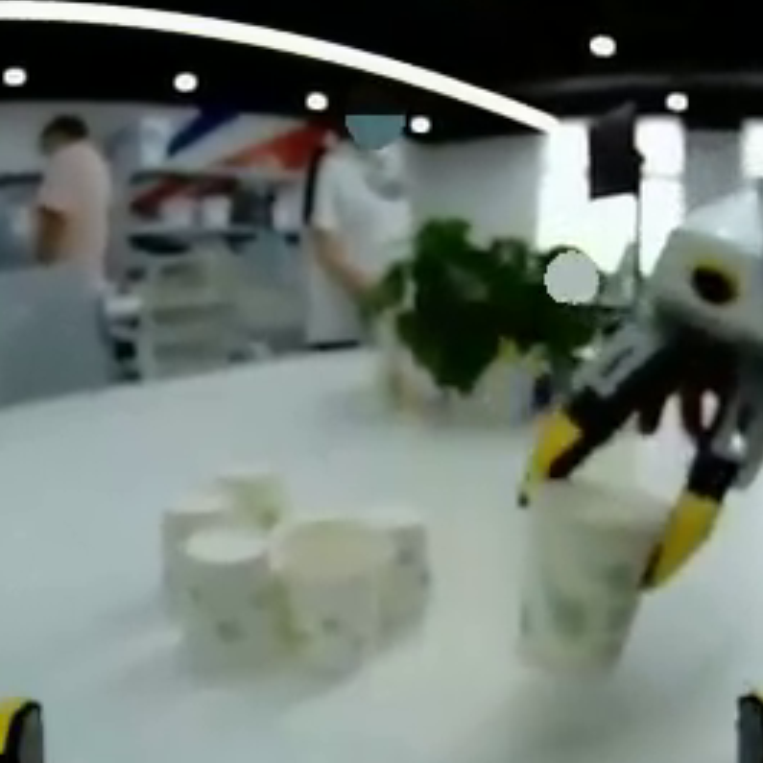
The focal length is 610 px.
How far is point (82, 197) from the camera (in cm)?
211.3
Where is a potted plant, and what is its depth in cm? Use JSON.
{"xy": [473, 300], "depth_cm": 81.9}
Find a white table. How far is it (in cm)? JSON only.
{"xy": [116, 750], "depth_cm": 30.2}
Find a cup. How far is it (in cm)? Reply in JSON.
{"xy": [585, 583], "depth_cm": 24.9}
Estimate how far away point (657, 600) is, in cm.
46.3
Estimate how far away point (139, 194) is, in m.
4.659
